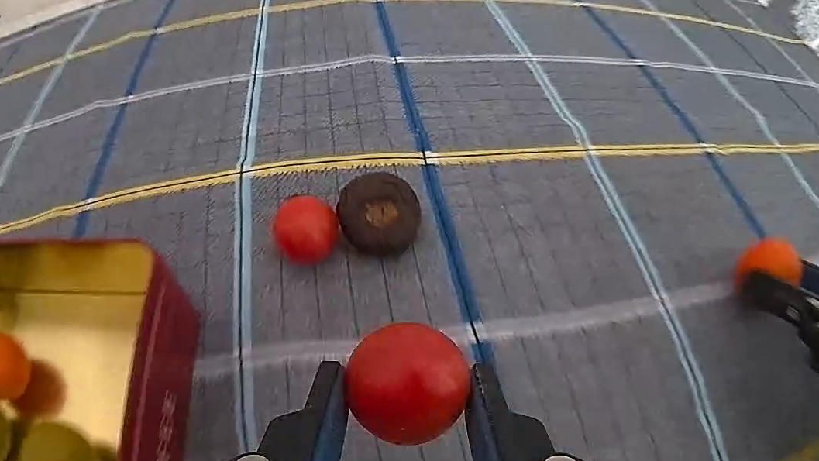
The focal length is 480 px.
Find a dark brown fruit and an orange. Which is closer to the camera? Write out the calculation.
Dark brown fruit: pixel (377, 204), depth ≈ 21.8 cm
Orange: pixel (7, 358), depth ≈ 16.0 cm
Comparison: 16.0 < 21.8
Closer: orange
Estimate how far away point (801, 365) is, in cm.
19.6
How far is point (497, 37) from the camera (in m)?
0.356
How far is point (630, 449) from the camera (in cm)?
17.7
